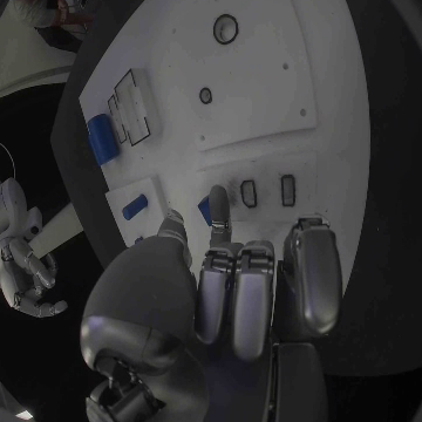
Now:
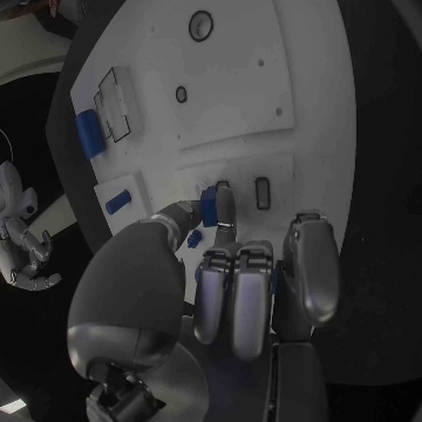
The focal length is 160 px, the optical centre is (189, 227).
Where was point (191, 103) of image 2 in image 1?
[216, 104]
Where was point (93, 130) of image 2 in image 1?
[106, 135]
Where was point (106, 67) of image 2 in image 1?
[123, 69]
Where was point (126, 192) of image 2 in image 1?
[142, 197]
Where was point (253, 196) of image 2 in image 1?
[279, 193]
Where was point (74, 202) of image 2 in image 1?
[81, 211]
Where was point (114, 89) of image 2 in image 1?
[130, 92]
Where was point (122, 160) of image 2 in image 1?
[138, 164]
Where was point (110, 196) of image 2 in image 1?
[125, 202]
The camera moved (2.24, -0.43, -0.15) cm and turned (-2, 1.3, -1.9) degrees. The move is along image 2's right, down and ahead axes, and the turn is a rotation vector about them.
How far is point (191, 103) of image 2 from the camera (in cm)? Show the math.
Same point in image 1: (216, 104)
Lens distortion: too large to triangulate
Estimated depth ~ 12.3 cm
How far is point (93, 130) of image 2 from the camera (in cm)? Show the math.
Same point in image 1: (106, 135)
Lens distortion: too large to triangulate
Estimated depth ~ 20.5 cm
